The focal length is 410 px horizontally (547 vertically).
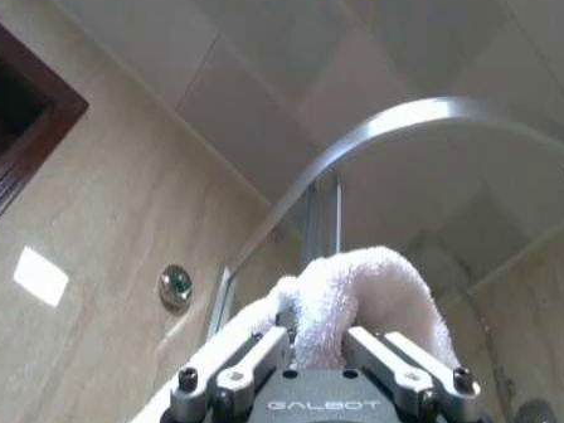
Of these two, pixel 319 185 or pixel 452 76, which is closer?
pixel 319 185

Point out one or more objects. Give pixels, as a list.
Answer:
- towel [368,288]

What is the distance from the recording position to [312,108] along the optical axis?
4.337 feet

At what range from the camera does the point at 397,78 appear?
4.037 ft

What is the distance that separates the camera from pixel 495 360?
1.30 meters

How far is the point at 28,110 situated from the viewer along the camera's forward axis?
1.09 metres

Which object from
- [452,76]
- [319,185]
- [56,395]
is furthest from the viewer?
[452,76]

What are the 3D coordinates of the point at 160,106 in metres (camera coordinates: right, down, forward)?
(-0.411, -0.269, 1.389)

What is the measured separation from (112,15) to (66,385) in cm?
85.1

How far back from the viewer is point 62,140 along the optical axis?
1080 millimetres

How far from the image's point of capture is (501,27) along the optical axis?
1116 mm

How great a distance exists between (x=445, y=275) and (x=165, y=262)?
100.1 cm

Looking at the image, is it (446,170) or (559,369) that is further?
(446,170)

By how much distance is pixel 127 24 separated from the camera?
1.28 m

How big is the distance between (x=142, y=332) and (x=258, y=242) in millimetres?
336

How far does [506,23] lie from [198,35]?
0.90 metres

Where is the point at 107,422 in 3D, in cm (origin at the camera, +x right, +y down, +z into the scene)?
(-35.2, 31.9, 84.7)

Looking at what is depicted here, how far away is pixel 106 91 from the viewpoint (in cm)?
125.8
